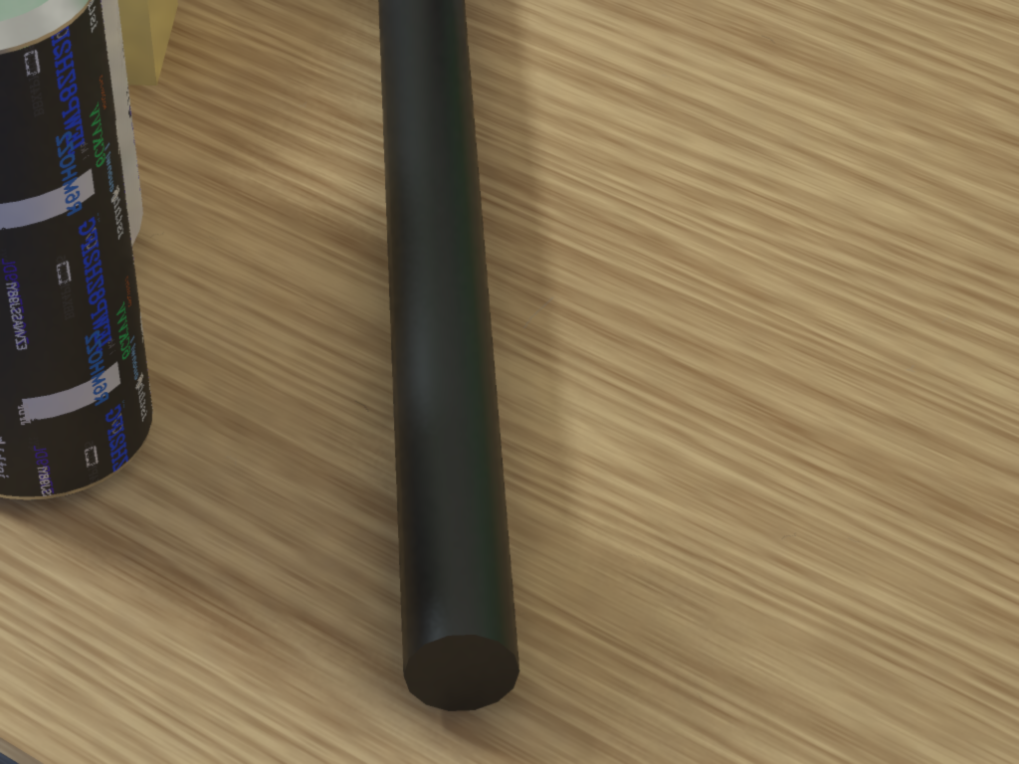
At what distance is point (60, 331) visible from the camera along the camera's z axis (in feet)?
1.865

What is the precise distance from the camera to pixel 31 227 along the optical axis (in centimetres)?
54.7

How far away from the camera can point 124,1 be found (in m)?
0.711

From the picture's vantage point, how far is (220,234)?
0.680m

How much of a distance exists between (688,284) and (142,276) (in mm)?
142

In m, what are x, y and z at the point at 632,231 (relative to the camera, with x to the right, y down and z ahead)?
(0.033, -0.040, 0.681)

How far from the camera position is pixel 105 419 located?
0.593 metres

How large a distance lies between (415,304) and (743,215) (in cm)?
11.1

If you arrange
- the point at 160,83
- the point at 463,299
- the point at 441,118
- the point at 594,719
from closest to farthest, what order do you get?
the point at 594,719 < the point at 463,299 < the point at 441,118 < the point at 160,83

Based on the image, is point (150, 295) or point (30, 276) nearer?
point (30, 276)

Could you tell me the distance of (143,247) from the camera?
2.217 feet

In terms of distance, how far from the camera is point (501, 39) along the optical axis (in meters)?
0.748

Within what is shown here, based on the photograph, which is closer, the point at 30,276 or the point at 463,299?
the point at 30,276

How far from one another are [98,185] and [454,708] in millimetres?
138

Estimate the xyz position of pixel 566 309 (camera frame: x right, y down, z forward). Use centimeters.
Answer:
(1.5, -1.9, 65.7)

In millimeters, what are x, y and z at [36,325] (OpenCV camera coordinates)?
(-105, -12, 565)

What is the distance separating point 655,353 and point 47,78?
7.30 inches

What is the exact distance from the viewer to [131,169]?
0.658 m

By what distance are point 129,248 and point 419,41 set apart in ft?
0.491

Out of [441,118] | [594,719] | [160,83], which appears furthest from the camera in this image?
[160,83]

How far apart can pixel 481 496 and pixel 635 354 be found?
8.8cm

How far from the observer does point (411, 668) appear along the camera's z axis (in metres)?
0.545

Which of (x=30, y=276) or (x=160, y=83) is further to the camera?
(x=160, y=83)
